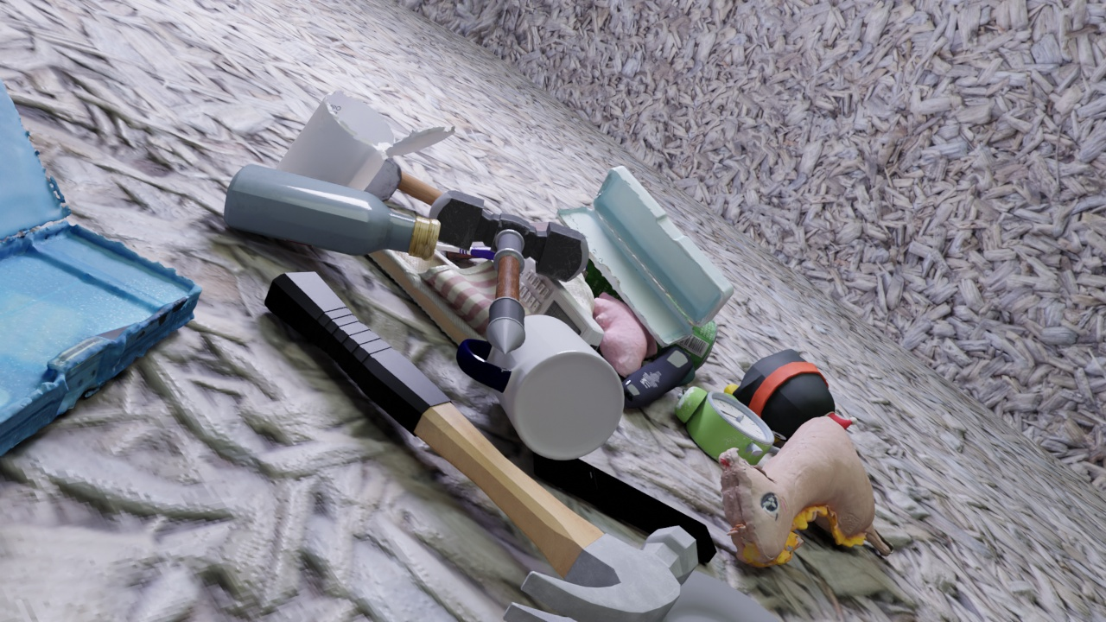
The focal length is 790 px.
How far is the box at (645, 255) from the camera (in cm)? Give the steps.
Opposite edges: (601, 186), (713, 319)
Physical size: about 19.0 cm
Size in the image = sqrt((713 - 601)^2 + (319 - 186)^2) = 174 px
Distance = focal length * physical size / size in the image = 790 * 19.0 / 174 = 86.3 cm
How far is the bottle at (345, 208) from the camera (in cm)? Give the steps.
Opposite edges: (226, 193), (436, 245)
Physical size: about 17.5 cm
Size in the image = sqrt((436 - 226)^2 + (245 - 193)^2) = 216 px
Distance = focal length * physical size / size in the image = 790 * 17.5 / 216 = 64.0 cm
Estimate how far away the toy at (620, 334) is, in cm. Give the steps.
Opposite edges: (594, 300), (643, 362)
Physical size: about 8.4 cm
Size in the image = sqrt((643 - 594)^2 + (362 - 300)^2) = 79 px
Distance = focal length * physical size / size in the image = 790 * 8.4 / 79 = 84.0 cm
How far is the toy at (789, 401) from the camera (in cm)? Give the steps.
Opposite edges: (780, 351), (845, 428)
Physical size: about 11.5 cm
Size in the image = sqrt((845 - 780)^2 + (428 - 351)^2) = 101 px
Distance = focal length * physical size / size in the image = 790 * 11.5 / 101 = 90.0 cm
